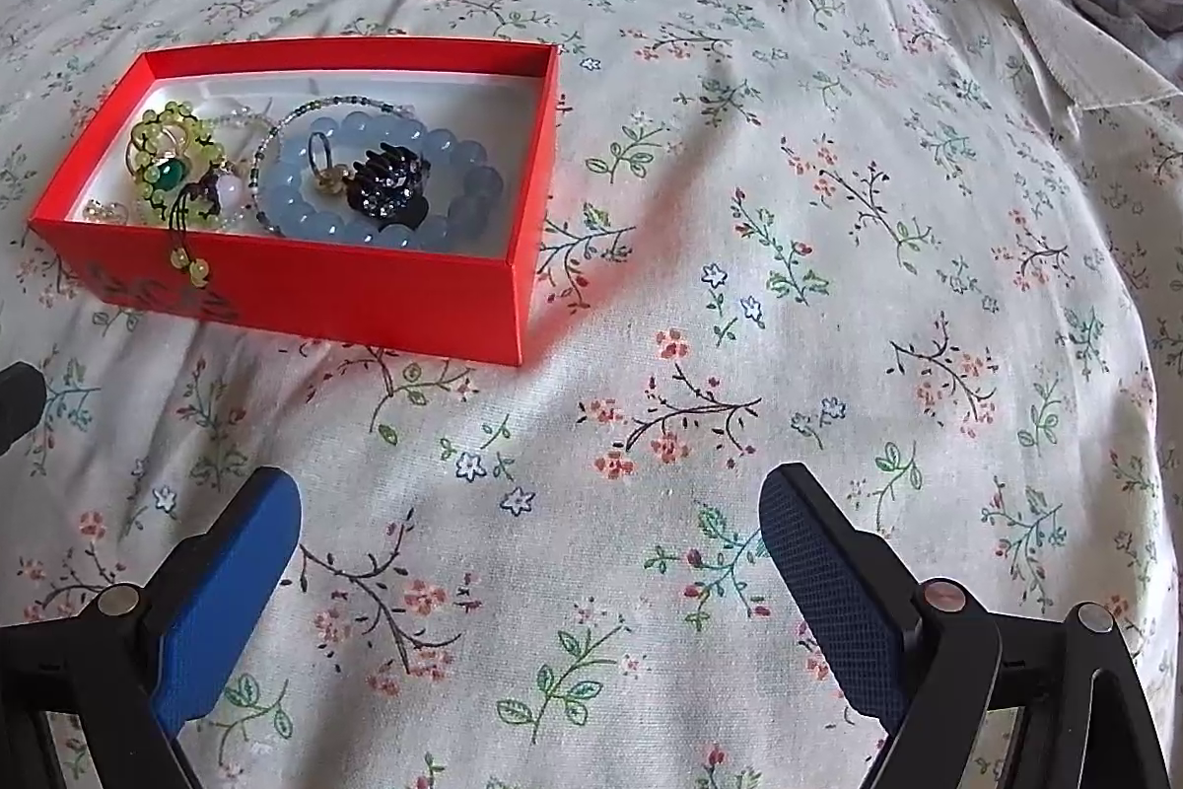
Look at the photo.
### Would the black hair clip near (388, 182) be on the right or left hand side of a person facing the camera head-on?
right

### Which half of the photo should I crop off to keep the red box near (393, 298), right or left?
right

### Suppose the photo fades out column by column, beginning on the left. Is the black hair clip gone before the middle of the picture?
yes

